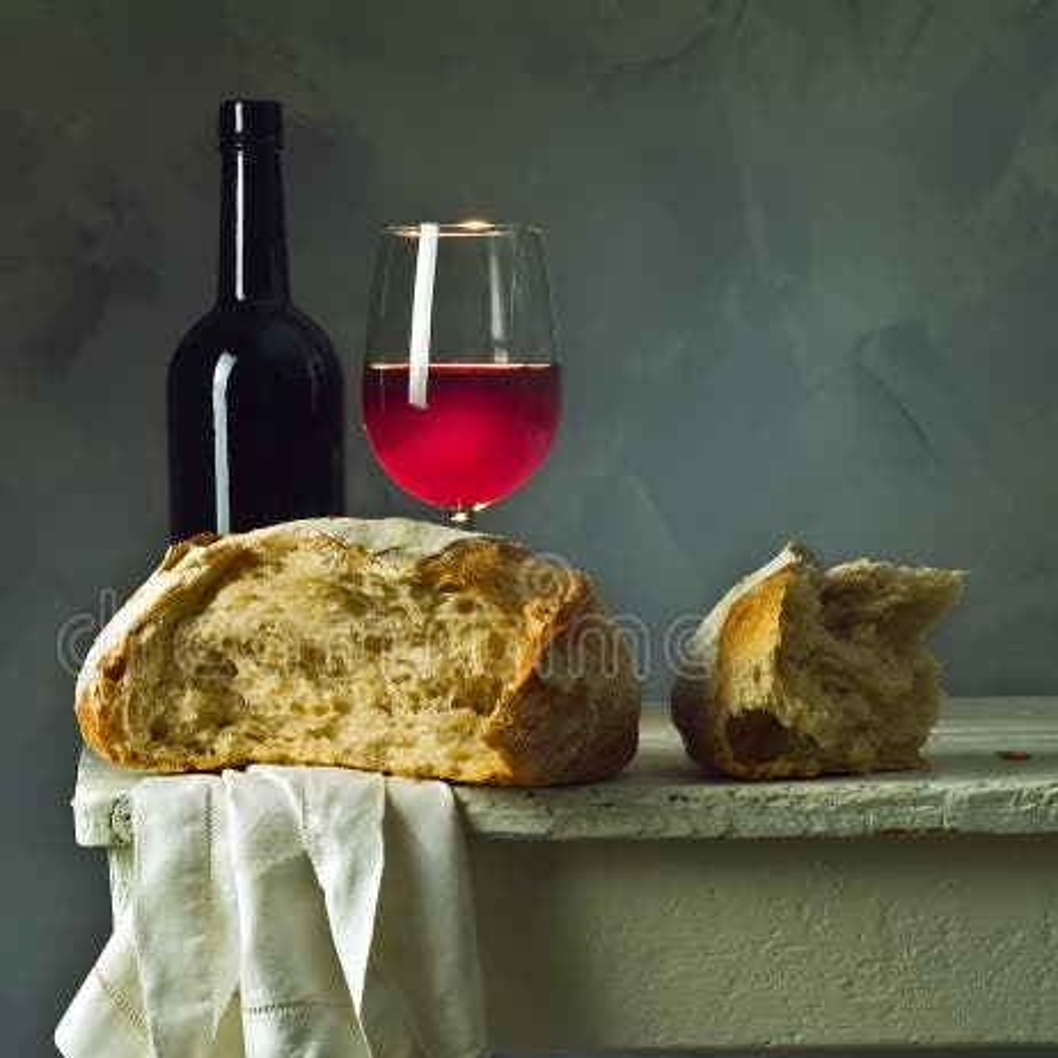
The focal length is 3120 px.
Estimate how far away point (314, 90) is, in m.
1.645
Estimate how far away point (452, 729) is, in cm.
121.0
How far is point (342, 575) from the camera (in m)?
1.221
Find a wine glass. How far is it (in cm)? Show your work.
Pixel: (461, 360)
Edge pixels: (459, 525), (463, 223)
Size in the image = √((463 - 459)² + (525 - 223)²) = 302 px
Actual size ≈ 13.3 cm
Depth = focal length · actual size / size in the image = 3120 · 13.3 / 302 = 137.4 cm
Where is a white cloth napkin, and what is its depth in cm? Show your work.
Pixel: (291, 956)
Edge pixels: (113, 928), (479, 978)
Size in the image = √((479 - 113)² + (978 - 928)²) = 369 px
Actual size ≈ 14.0 cm
Depth = focal length · actual size / size in the image = 3120 · 14.0 / 369 = 118.4 cm
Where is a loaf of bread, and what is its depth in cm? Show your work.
Pixel: (365, 660)
Edge pixels: (90, 656), (630, 665)
Size in the image = √((630 - 90)² + (665 - 656)²) = 540 px
Actual size ≈ 21.2 cm
Depth = focal length · actual size / size in the image = 3120 · 21.2 / 540 = 122.5 cm
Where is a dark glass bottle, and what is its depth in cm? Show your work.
Pixel: (250, 367)
Edge pixels: (250, 527), (255, 101)
Size in the image = √((255 - 250)² + (527 - 101)²) = 426 px
Actual size ≈ 19.0 cm
Depth = focal length · actual size / size in the image = 3120 · 19.0 / 426 = 139.2 cm
